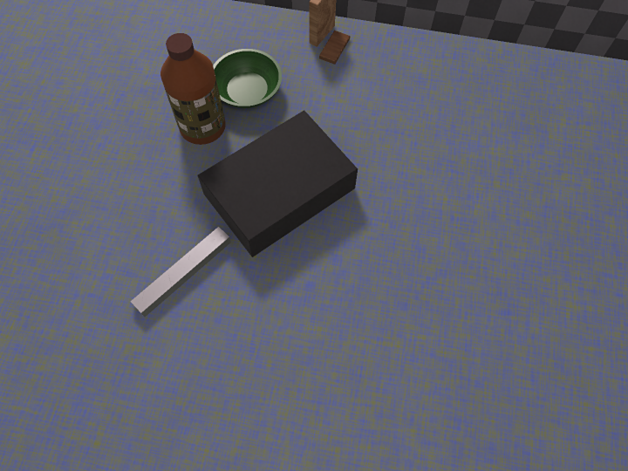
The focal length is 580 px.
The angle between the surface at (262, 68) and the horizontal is 47°.
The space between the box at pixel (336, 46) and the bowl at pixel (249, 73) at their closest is 0.07 m.
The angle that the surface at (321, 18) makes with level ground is 90°.
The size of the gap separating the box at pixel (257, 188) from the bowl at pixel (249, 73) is 0.06 m.
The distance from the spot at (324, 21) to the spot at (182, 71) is 0.26 m.
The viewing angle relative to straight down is 25°.
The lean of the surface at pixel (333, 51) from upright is 89°.
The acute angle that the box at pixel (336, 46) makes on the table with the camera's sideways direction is 65°.
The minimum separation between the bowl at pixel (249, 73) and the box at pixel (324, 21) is 0.07 m.
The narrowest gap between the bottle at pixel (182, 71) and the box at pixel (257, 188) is 0.06 m.
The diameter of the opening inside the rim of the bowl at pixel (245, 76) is 0.09 m.
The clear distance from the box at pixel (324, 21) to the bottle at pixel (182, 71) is 0.18 m.
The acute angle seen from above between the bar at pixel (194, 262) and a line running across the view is 45°.
